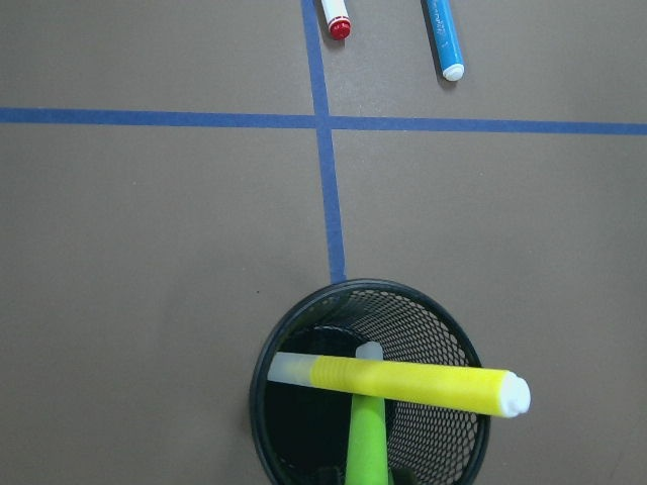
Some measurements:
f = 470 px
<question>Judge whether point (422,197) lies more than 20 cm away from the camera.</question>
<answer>Yes</answer>
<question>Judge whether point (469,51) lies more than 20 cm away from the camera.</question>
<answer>Yes</answer>
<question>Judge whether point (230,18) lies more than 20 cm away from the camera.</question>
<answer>Yes</answer>
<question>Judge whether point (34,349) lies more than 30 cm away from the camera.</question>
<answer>No</answer>
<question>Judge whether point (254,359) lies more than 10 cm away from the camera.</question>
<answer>Yes</answer>
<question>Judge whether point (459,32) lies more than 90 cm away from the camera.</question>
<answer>No</answer>
